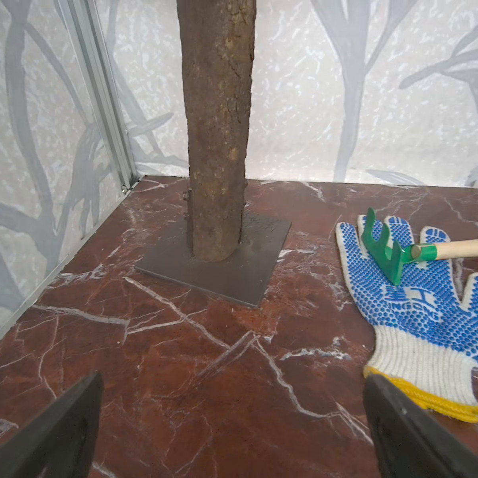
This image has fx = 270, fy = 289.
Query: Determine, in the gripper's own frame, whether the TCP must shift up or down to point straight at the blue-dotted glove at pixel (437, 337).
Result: down
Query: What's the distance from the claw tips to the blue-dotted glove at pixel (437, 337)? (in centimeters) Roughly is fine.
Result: 21
